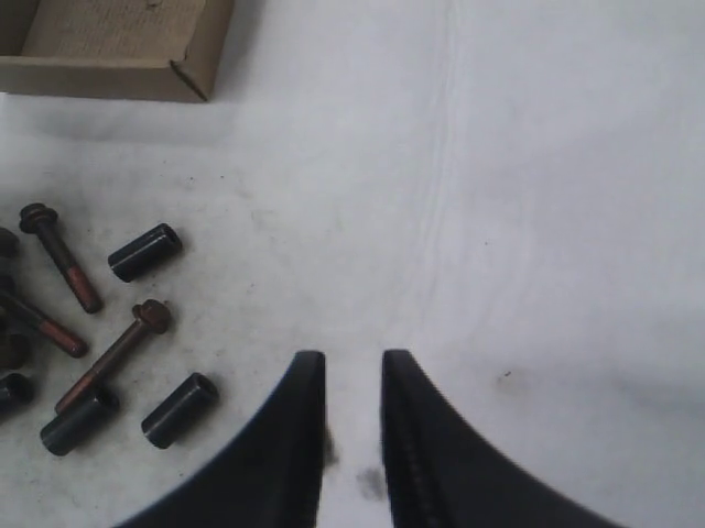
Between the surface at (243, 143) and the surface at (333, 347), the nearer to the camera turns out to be the surface at (333, 347).
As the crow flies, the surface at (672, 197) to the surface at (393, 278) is 13.4 cm.
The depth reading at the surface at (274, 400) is 9.2 cm.
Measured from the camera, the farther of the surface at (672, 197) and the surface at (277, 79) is the surface at (277, 79).
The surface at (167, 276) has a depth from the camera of 29.7 cm.
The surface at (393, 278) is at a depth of 27.0 cm.
